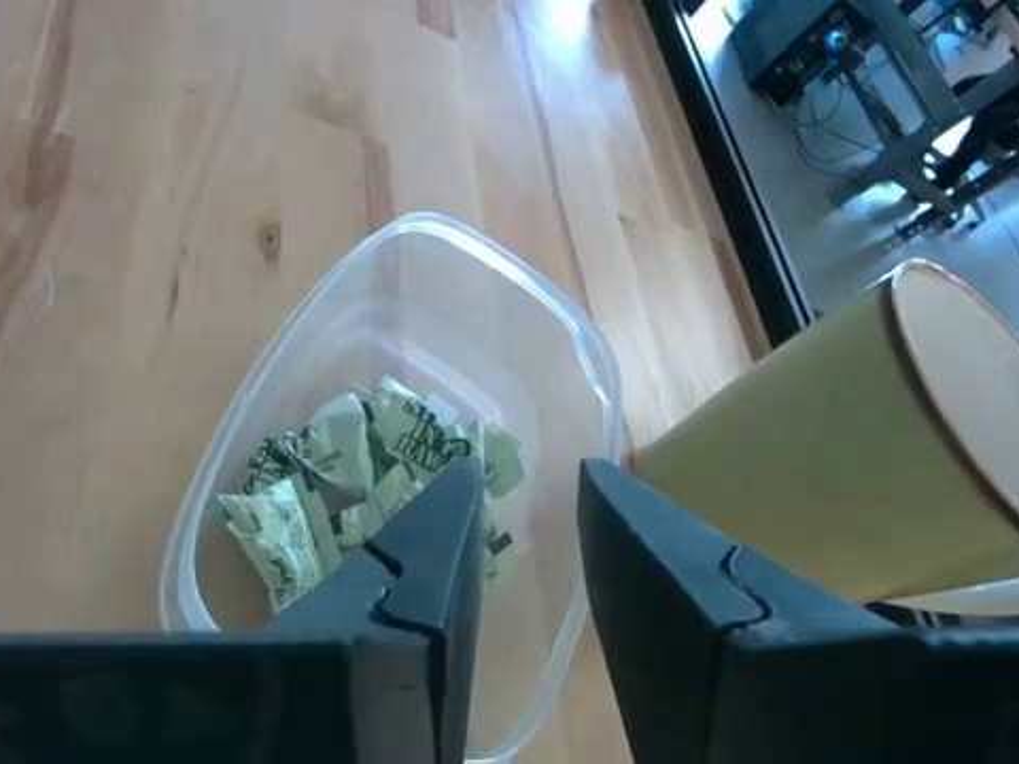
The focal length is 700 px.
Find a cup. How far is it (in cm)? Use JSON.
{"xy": [888, 459], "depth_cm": 17.9}
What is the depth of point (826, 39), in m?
2.98
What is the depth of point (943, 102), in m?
2.62
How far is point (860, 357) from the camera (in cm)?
18.8
